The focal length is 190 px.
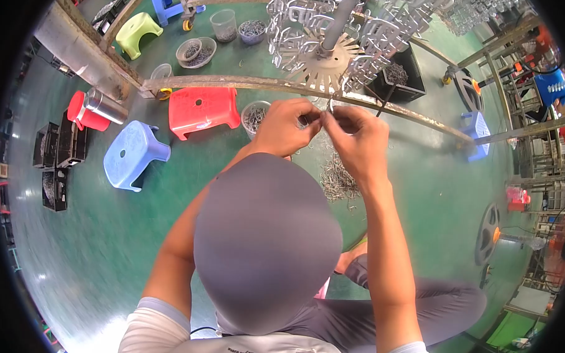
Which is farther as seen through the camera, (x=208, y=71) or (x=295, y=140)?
(x=208, y=71)

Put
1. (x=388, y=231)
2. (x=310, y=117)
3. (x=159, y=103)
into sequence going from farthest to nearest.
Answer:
1. (x=159, y=103)
2. (x=310, y=117)
3. (x=388, y=231)

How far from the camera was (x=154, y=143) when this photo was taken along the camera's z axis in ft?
1.722

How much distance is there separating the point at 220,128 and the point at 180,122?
6.81 inches

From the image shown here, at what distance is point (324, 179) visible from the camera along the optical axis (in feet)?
2.189

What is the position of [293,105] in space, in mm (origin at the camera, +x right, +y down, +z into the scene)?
(17, -107, 277)

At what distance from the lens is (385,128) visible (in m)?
0.236

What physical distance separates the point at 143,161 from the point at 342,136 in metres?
0.601

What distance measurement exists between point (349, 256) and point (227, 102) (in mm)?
651

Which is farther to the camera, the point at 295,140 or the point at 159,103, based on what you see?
the point at 159,103

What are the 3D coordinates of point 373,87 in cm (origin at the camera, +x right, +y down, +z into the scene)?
(39.2, -39.0, 70.2)

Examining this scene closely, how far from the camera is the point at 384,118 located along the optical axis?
717mm

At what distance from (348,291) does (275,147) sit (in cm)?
68.4

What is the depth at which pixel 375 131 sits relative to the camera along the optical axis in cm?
23.0

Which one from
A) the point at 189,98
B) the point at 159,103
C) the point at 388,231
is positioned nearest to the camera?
the point at 388,231

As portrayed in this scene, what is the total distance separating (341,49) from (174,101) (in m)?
0.545

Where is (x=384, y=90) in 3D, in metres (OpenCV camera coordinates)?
(0.408, -0.350, 0.636)

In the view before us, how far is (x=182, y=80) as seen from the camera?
1.607 ft

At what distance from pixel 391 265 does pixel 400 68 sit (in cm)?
87.4

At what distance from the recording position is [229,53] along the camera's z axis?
66.5cm

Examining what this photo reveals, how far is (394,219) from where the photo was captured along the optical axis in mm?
255

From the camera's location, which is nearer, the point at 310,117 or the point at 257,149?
the point at 257,149

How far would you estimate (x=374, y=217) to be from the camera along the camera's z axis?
263mm
